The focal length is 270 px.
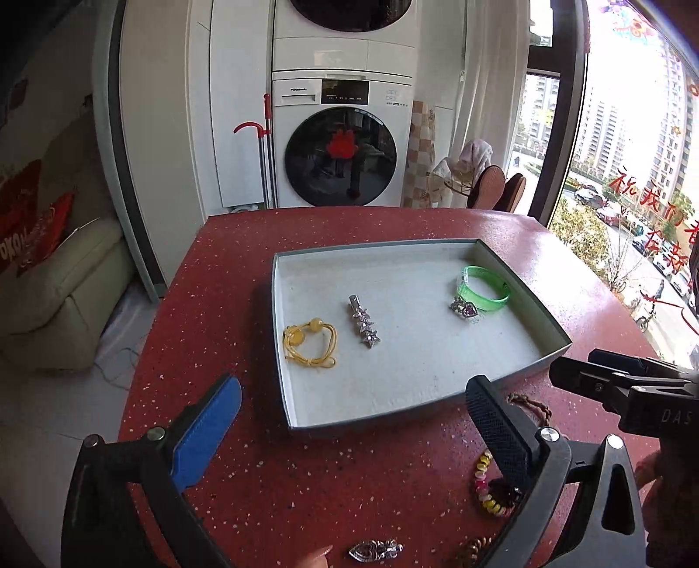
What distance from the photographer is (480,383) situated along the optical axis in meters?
0.093

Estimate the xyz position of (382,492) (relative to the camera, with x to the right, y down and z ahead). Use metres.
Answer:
(0.021, 0.139, 0.156)

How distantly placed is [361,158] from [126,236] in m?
1.048

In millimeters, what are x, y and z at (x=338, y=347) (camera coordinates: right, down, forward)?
(-13, 45, 250)

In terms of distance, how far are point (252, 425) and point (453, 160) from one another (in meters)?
1.187

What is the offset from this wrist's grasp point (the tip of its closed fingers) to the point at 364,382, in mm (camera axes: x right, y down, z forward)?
(10, 37, 93)

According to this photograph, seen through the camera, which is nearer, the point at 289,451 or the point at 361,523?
the point at 361,523

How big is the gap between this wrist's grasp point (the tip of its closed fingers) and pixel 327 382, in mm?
101

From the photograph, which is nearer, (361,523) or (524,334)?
(361,523)

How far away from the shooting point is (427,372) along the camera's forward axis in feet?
0.761

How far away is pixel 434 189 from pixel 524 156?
2.378 ft

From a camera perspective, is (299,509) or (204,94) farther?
(204,94)

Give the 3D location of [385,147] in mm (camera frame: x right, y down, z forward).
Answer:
(144, -672, 1057)

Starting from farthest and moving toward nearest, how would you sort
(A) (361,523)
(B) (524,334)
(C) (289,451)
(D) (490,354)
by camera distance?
(B) (524,334) > (D) (490,354) > (C) (289,451) > (A) (361,523)

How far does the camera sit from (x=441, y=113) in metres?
1.080

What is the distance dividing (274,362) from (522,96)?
1282mm

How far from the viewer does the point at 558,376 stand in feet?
0.385

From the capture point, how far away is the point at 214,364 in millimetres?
231

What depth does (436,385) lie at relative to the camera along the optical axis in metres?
0.222

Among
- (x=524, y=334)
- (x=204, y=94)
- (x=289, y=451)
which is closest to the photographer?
(x=289, y=451)

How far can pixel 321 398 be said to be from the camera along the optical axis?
211 mm

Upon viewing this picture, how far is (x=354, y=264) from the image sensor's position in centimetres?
33.6

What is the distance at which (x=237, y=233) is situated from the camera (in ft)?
1.357

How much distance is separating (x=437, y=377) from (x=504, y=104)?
1168 mm

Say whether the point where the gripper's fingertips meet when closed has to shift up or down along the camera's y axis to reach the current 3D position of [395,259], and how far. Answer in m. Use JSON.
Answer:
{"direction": "up", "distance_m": 0.087}

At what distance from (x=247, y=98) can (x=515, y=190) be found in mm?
1109

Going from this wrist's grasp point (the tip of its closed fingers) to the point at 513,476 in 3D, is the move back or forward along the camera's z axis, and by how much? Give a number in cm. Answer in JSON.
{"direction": "back", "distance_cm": 7.1}
